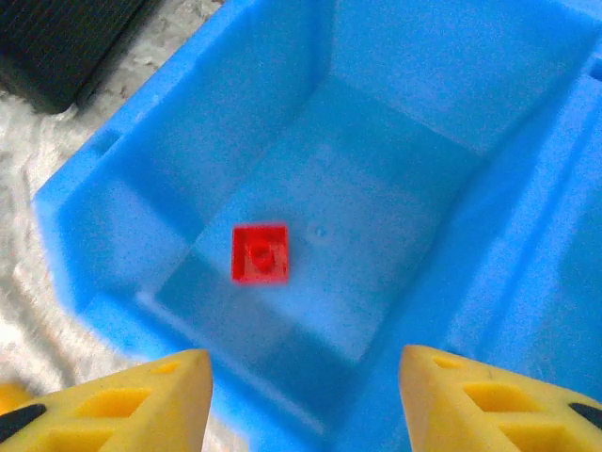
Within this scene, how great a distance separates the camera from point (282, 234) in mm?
210

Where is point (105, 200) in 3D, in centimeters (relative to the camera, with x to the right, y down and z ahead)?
(-7.7, -1.0, 14.3)

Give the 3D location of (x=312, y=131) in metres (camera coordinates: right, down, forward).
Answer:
(0.007, -0.067, 0.260)

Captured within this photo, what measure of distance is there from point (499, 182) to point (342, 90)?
141 millimetres

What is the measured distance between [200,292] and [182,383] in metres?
0.156

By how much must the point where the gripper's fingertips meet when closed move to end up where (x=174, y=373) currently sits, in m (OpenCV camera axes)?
(-0.028, -0.005, -0.017)

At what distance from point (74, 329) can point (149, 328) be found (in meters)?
0.085

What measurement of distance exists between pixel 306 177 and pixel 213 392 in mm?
144

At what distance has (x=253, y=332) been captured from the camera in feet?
0.713

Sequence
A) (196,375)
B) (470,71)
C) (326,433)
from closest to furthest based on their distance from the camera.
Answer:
(196,375) → (326,433) → (470,71)

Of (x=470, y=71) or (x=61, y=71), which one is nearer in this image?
(x=470, y=71)

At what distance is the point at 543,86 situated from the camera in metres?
0.185

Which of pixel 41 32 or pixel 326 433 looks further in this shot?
pixel 41 32

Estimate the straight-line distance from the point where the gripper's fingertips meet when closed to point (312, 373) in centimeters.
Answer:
12.7

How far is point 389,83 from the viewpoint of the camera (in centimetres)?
24.6

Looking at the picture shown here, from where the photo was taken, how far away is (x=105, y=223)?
0.150 meters

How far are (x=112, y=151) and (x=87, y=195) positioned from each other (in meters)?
0.019

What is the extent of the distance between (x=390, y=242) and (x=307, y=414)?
11.3cm

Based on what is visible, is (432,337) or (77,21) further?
(77,21)

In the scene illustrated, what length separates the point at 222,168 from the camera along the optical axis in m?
0.212

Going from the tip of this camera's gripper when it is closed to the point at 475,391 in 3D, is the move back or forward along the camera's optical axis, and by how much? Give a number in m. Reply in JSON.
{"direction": "back", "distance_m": 0.023}

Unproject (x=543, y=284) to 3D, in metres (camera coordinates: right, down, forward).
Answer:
(0.078, 0.019, 0.117)

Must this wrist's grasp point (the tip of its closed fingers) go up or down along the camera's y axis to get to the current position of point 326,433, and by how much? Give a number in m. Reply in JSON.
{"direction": "down", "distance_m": 0.065}

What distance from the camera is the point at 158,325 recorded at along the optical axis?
0.181 meters

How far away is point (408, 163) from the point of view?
25.2 cm

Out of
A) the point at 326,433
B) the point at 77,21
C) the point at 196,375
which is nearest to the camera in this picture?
the point at 196,375

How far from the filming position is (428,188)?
0.808ft
